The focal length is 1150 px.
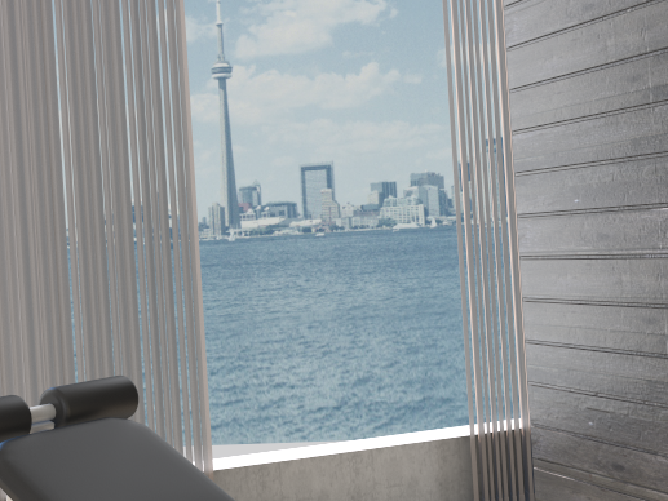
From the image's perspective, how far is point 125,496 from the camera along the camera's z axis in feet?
5.96

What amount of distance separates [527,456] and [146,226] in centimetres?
157

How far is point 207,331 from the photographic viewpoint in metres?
33.4

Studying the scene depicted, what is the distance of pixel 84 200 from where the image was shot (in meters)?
3.43

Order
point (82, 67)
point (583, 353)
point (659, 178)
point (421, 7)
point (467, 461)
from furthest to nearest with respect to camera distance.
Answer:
point (421, 7), point (467, 461), point (82, 67), point (583, 353), point (659, 178)

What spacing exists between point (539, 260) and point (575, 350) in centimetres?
30

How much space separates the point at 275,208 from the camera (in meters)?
33.1

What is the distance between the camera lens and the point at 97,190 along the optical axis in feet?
11.3

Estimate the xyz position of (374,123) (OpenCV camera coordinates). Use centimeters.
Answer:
(113, -364, 3275)

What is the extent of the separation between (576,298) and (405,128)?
29672 mm

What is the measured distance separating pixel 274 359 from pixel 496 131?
29517 millimetres

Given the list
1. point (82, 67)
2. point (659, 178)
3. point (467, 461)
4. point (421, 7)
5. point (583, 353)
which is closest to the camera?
point (659, 178)

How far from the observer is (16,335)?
334 cm

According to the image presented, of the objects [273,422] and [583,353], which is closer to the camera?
[583,353]

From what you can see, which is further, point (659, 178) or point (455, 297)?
point (455, 297)

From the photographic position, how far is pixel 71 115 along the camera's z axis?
3.41 meters

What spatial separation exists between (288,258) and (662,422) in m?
30.2

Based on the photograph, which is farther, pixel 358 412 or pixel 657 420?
pixel 358 412

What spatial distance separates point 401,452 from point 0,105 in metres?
1.75

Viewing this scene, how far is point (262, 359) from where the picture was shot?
1309 inches

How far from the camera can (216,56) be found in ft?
109

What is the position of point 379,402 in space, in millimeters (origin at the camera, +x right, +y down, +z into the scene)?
(1279, 4331, 32879)

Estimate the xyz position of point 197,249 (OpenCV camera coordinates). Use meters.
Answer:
(-0.43, 0.00, 3.58)
